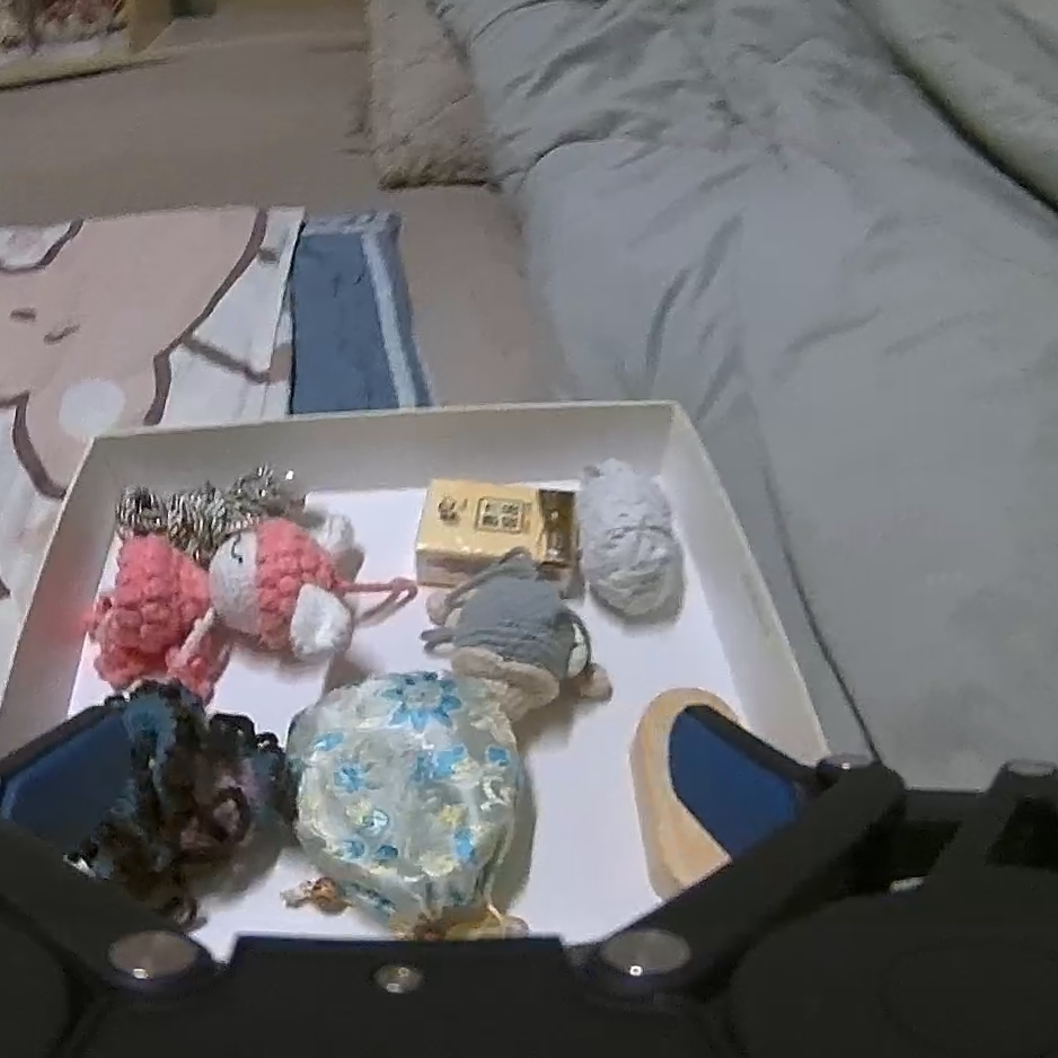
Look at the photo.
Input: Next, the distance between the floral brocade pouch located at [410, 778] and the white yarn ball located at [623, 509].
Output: 16.5 cm
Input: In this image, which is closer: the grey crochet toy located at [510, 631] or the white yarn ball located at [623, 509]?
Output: The grey crochet toy
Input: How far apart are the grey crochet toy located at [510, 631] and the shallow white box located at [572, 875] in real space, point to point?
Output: 10.1 cm
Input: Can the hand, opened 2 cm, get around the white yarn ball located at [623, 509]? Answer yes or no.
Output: No
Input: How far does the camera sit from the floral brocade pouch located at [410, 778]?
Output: 29.1 cm
